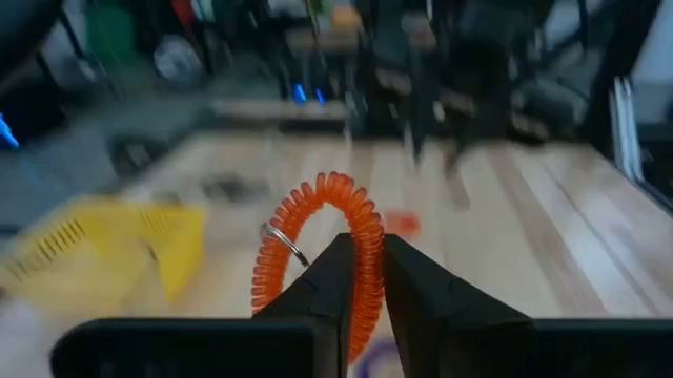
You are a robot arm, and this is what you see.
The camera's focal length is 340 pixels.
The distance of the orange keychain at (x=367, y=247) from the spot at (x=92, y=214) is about 393mm.
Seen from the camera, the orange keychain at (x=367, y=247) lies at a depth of 102mm.
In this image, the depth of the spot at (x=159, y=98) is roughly 3826mm.
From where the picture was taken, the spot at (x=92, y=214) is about 374mm away.
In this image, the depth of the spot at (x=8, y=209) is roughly 2006mm.
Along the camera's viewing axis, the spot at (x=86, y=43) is 3695mm out.
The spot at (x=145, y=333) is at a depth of 35mm.
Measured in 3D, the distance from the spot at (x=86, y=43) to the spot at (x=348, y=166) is 4489mm.
